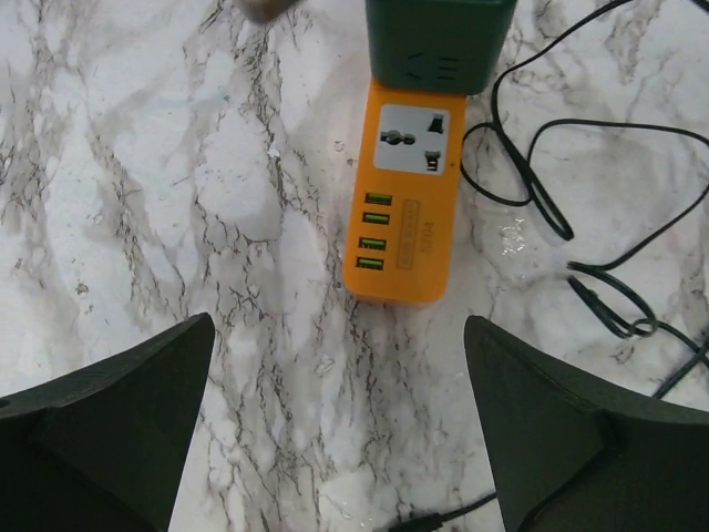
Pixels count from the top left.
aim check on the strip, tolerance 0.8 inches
Nope
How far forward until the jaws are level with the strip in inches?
3.0
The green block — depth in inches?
6.8
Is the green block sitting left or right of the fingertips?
right
